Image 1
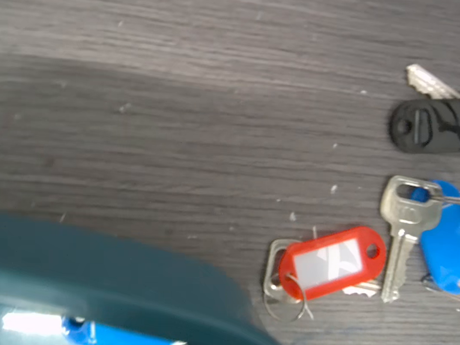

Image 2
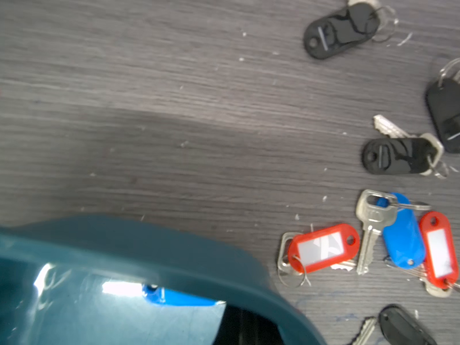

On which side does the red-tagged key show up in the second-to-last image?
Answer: right
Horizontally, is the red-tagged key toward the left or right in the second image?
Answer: right
